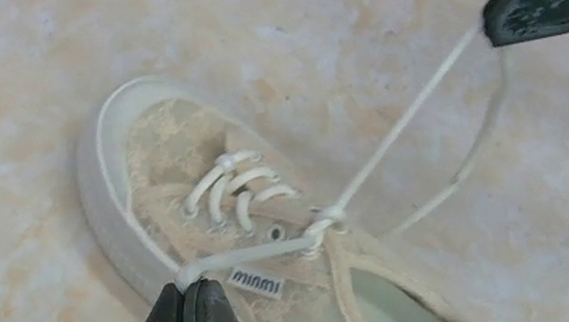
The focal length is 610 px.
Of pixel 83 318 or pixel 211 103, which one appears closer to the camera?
pixel 83 318

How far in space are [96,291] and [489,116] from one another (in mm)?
290

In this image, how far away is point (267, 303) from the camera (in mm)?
257

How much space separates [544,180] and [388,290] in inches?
8.15

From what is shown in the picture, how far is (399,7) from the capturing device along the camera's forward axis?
0.482 m

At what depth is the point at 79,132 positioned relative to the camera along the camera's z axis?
34.8cm

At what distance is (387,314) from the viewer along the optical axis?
26.4 centimetres

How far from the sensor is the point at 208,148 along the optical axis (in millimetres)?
314

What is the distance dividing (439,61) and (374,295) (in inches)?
9.65

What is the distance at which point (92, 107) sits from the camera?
0.360 metres

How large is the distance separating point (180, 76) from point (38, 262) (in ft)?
0.501

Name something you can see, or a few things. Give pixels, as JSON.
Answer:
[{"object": "taut lace", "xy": [394, 132]}]

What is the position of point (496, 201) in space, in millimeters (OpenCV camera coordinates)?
(131, 27, 404)

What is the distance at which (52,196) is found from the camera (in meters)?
0.321

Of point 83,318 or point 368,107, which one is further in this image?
point 368,107

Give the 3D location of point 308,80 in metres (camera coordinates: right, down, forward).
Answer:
(0.014, -0.053, 0.418)

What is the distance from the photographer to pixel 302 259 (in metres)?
0.255

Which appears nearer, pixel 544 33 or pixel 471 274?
pixel 544 33
